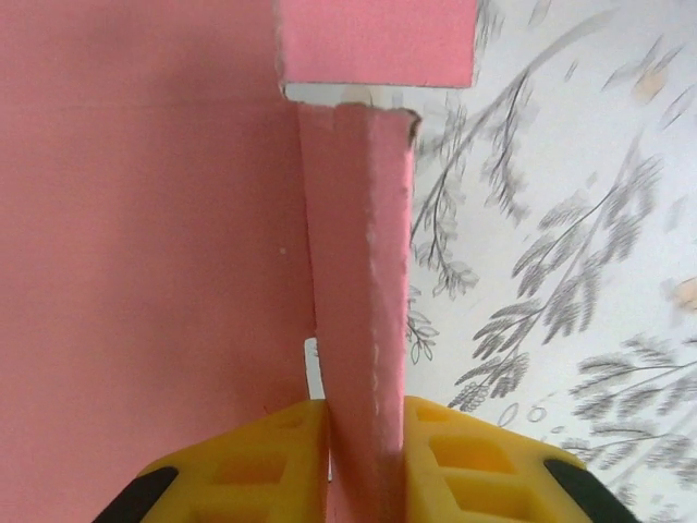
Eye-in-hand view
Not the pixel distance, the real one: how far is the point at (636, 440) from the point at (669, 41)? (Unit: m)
About 0.143 m.
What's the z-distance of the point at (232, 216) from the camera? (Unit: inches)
4.8 in from the camera.
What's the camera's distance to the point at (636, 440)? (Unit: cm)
The camera is 16.6 cm from the point at (636, 440).
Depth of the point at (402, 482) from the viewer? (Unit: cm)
About 7.0 cm from the camera.
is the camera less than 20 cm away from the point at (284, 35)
yes
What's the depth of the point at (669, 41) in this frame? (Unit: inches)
4.9 in or so.
